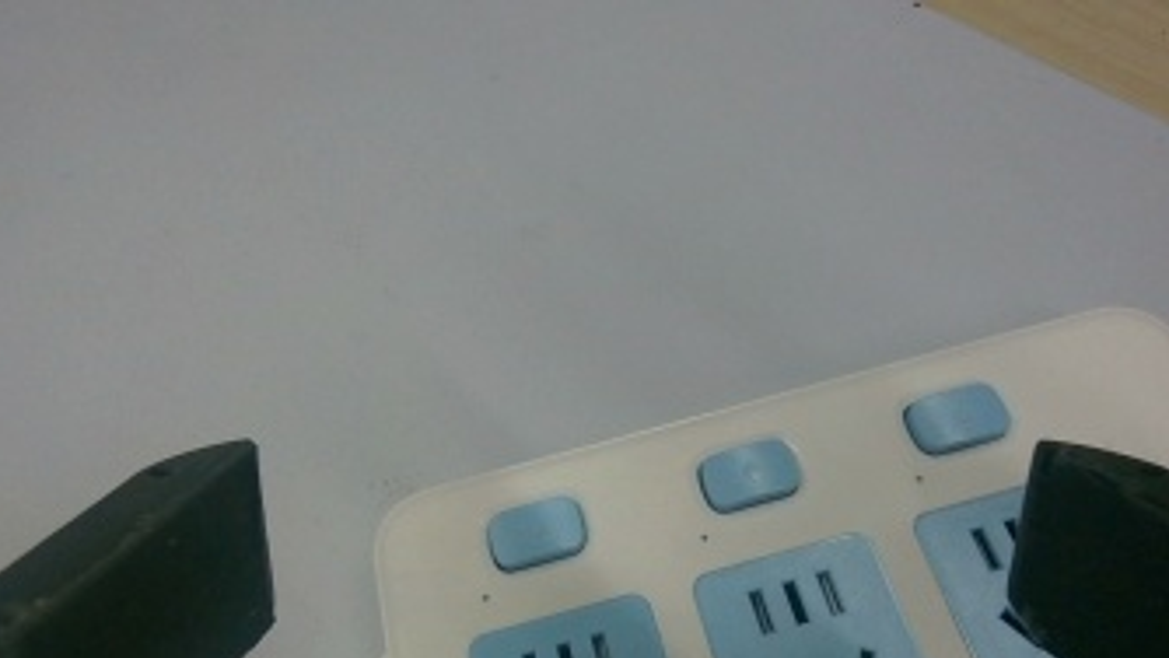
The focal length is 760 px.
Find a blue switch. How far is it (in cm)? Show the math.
Position in the image: (747, 474)
Edges: (700, 488), (795, 462)
Apparent size = sqrt((795 - 700)^2 + (488 - 462)^2) = 98 px
True size: about 1.9 cm
Depth = focal length * true size / apparent size = 760 * 1.9 / 98 = 14.7 cm
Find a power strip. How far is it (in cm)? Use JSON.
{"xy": [810, 593], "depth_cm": 13.5}
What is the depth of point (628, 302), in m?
0.200
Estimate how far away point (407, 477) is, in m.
0.185
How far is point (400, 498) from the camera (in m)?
0.183
